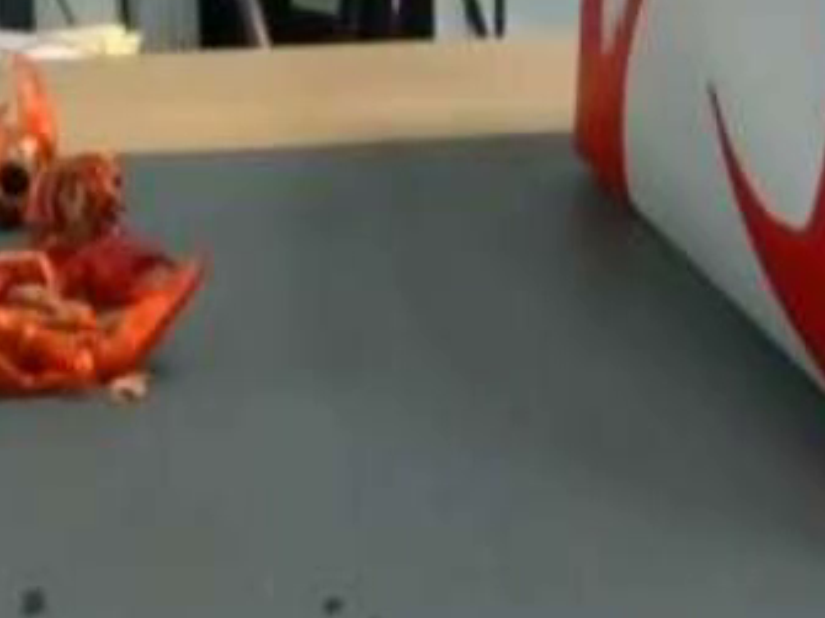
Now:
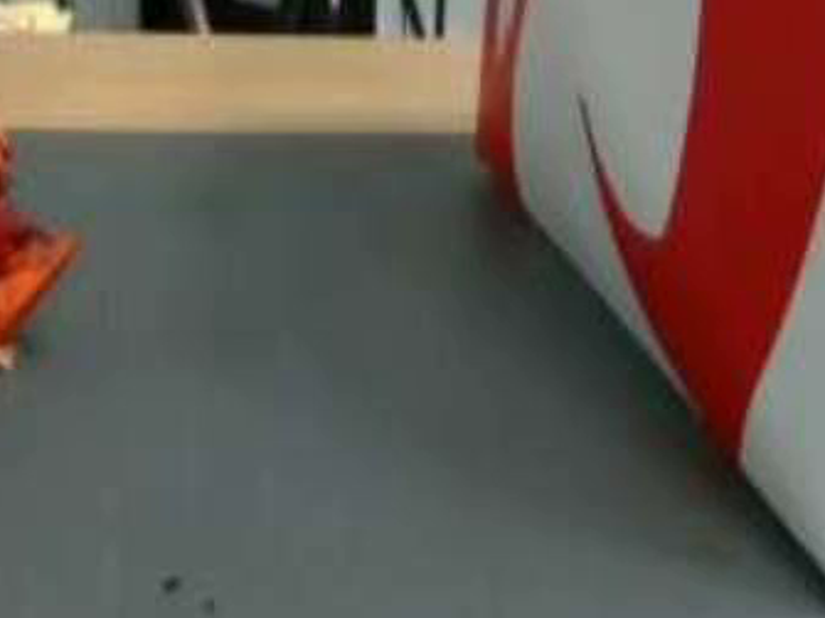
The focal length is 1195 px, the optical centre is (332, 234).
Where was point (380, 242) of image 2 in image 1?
[493, 248]
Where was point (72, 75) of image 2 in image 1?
[159, 96]
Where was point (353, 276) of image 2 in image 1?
[471, 284]
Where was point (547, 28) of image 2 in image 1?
[661, 23]
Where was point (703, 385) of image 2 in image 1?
out of view
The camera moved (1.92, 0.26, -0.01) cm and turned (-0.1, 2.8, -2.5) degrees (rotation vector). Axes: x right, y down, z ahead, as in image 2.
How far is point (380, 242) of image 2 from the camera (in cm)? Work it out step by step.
Same point in image 1: (493, 248)
Lens distortion: small
Corrected for the turn = (493, 248) rotated by (0.1, -2.8, 2.5) degrees = (433, 252)
Parallax in x = 433 - 380 = 53 px
Pixels from centre = 433 - 332 = 101 px
Depth = (focal length * move right - pixels from centre * move ahead) / parallax = (1195 * 1.92 - 101 * (-0.01)) / 53 = (2294.4 - (-1.01)) / 53 = 2295.41 / 53 = 43.3 cm
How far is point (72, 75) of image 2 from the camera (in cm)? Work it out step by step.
Same point in image 1: (159, 96)
Lens distortion: small, but non-square pixels can throw off triangulation
Estimated depth ≈ 67.2 cm
